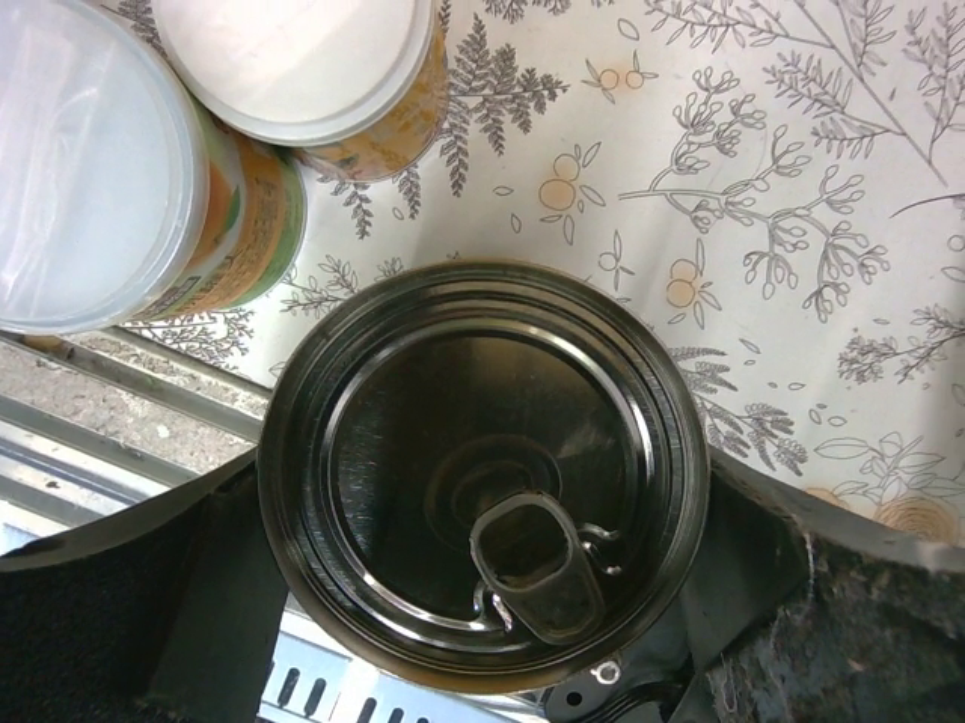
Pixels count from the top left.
For a 4 cm opening, is the held tin located at (453,377) narrow enough?
no
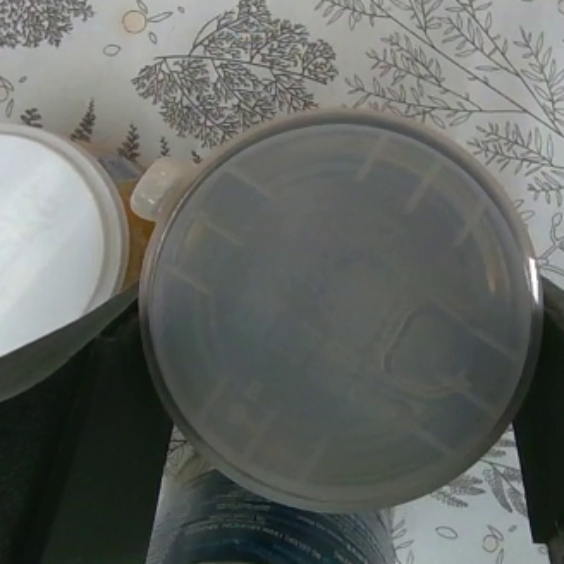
For a 10 cm opening, is the grey-lidded can located at (341,305) narrow enough?
yes
